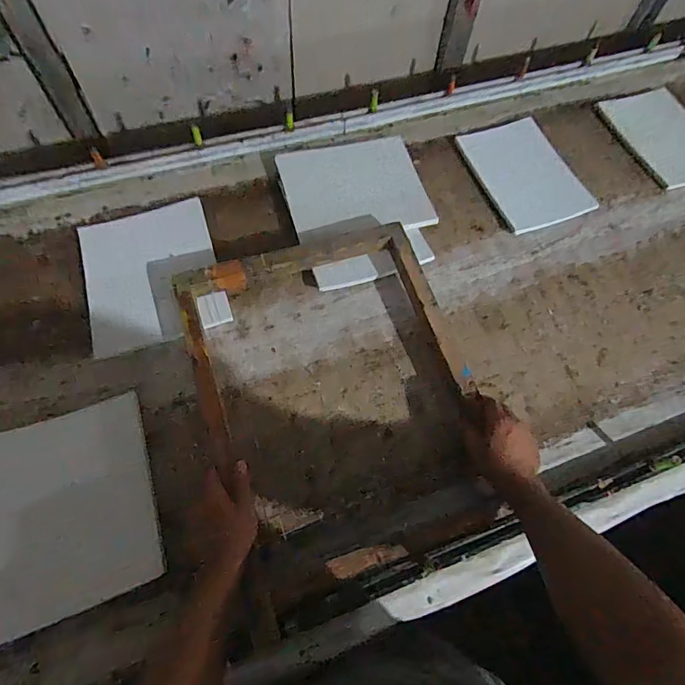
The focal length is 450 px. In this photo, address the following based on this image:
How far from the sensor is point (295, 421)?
2.335ft

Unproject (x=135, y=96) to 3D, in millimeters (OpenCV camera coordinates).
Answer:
(-503, -599, 1095)

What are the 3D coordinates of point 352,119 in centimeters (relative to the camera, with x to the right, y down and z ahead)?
(2.1, -47.4, 95.7)

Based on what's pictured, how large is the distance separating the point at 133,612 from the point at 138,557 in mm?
64

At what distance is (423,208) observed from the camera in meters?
0.856

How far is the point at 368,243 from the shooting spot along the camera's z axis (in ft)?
2.592

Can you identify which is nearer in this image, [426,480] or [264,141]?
[426,480]

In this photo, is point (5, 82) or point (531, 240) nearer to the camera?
point (531, 240)

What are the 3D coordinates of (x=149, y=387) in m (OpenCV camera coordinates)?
(-0.301, 0.070, 0.704)

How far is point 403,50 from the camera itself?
1.238 meters

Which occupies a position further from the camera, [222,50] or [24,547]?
[222,50]

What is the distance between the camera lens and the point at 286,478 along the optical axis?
0.677 m

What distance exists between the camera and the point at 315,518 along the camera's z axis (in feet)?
2.105

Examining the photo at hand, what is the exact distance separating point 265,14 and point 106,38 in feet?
1.170

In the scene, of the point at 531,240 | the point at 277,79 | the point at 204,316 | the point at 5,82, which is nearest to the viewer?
the point at 204,316

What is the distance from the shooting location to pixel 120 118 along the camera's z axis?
1106 mm

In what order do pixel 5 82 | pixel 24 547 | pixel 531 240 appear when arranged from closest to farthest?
pixel 24 547, pixel 531 240, pixel 5 82

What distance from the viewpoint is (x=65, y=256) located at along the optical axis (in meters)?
0.775

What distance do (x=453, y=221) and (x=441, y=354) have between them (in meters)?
0.302

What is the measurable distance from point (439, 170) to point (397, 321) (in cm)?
34.6

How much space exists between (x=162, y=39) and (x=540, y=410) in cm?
111.6

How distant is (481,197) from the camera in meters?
0.901

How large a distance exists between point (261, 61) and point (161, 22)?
0.243 meters
